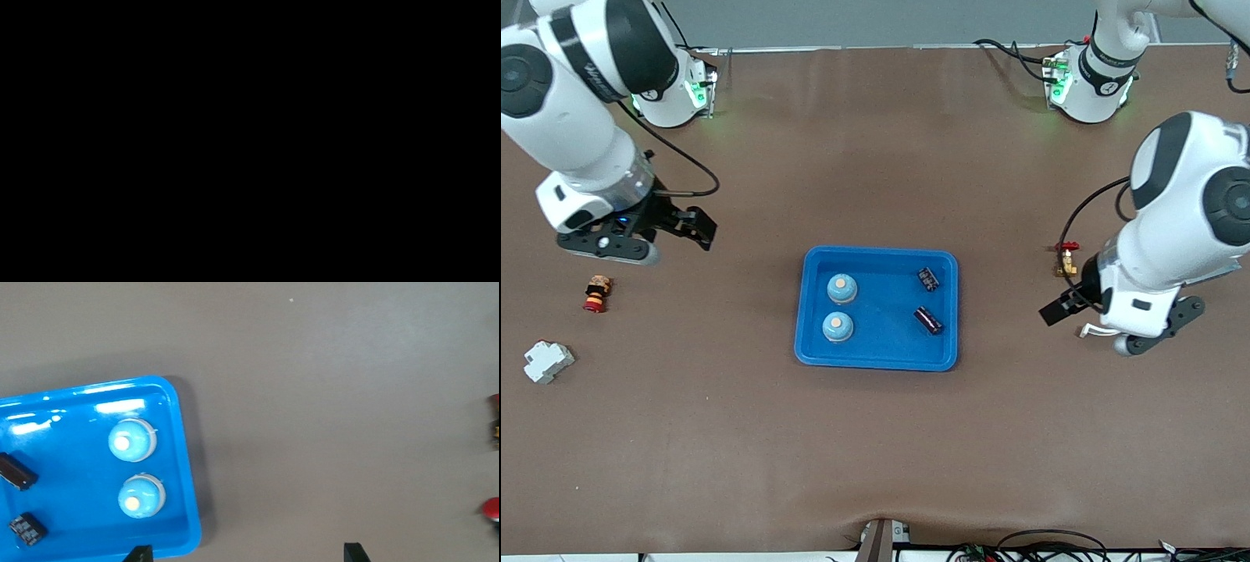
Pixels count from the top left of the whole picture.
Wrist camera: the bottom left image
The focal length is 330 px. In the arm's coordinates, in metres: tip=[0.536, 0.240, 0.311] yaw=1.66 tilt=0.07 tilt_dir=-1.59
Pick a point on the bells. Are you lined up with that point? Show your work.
Bells: at (132, 440)
Going straight down, the gripper lands at: (276, 449)
Offset right in the picture ≈ -0.196 m
Offset up in the picture ≈ 0.020 m
Picture right, in the arm's axes = (cos(yaw), sin(yaw)) = (cos(1.66), sin(1.66)) = (-0.089, 0.996)
Picture up, in the arm's axes = (-sin(yaw), cos(yaw)) = (-0.996, -0.089)
Move = offset right × picture right + offset up × picture up = -0.196 × (-0.089, 0.996) + 0.020 × (-0.996, -0.089) = (-0.002, -0.197) m
Goal = tip + move = (0.536, 0.240) + (-0.002, -0.197) = (0.534, 0.043) m
Length of the move = √((-0.002)² + (-0.197)²) = 0.197 m
Lined up (within 0.02 m)? 0.197 ≥ 0.02, so no
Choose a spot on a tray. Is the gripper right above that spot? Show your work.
Tray: at (75, 481)
Going straight down, the gripper lands at: (276, 449)
Offset right in the picture ≈ -0.311 m
Offset up in the picture ≈ -0.050 m
Picture right, in the arm's axes = (cos(yaw), sin(yaw)) = (cos(1.66), sin(1.66)) = (-0.089, 0.996)
Picture up, in the arm's axes = (-sin(yaw), cos(yaw)) = (-0.996, -0.089)
Move = offset right × picture right + offset up × picture up = -0.311 × (-0.089, 0.996) + (-0.050) × (-0.996, -0.089) = (0.077, -0.305) m
Goal = tip + move = (0.536, 0.240) + (0.077, -0.305) = (0.613, -0.065) m
Length of the move = √(0.077² + (-0.305)²) = 0.315 m
Lined up (within 0.02 m)? 0.315 ≥ 0.02, so no
